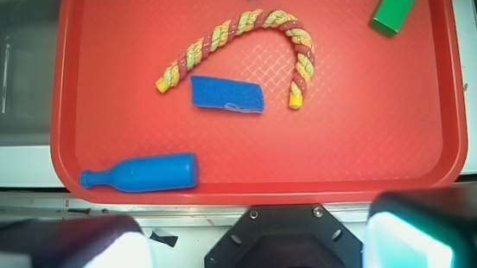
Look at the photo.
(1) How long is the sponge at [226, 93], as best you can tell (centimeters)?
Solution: About 6.7 cm
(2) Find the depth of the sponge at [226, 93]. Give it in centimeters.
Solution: About 26.5 cm
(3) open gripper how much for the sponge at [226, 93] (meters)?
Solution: About 0.028 m
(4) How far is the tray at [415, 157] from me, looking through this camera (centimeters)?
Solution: About 28.2 cm
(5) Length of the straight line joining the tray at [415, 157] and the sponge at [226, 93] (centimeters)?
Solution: About 19.8 cm
